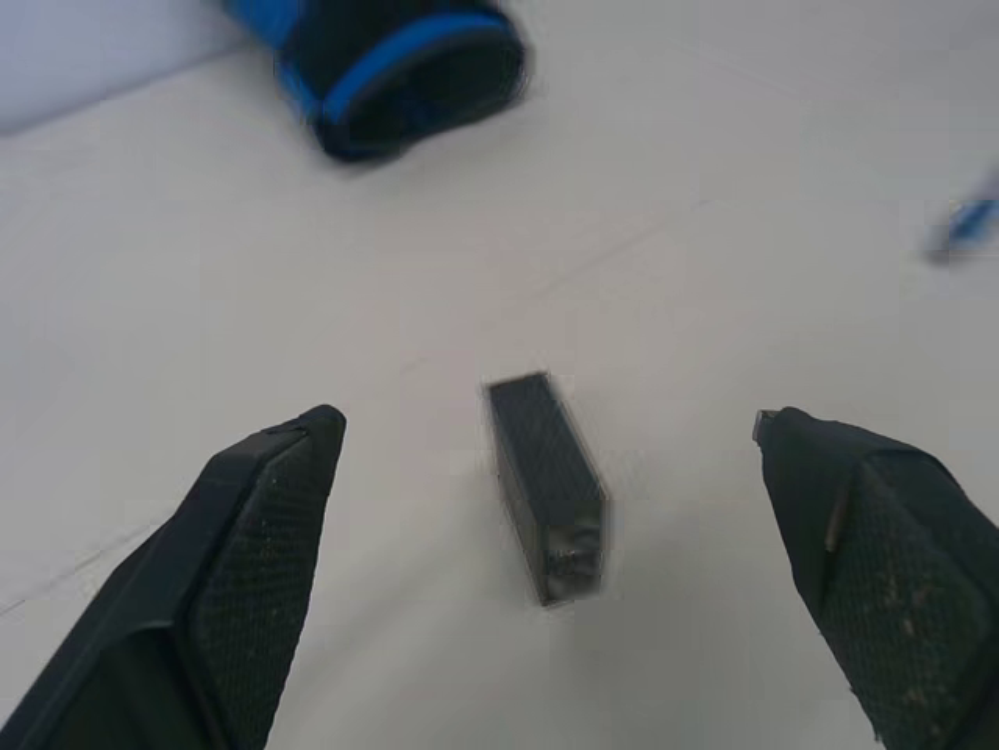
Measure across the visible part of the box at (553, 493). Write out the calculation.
True span ~ 6.2 cm
Opposite edges: (515, 379), (588, 593)
Span in the image = sqrt((588 - 515)**2 + (593 - 379)**2) = 226 px
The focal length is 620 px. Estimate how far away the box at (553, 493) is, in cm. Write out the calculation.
Distance = focal length * true span / span in the image = 620 * 6.2 / 226 = 17.0 cm
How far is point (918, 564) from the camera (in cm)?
6.2
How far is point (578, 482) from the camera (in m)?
0.15
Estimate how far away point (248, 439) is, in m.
0.08
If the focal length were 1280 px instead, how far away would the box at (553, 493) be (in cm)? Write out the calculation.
Distance = focal length * true span / span in the image = 1280 * 6.2 / 226 = 35.1 cm
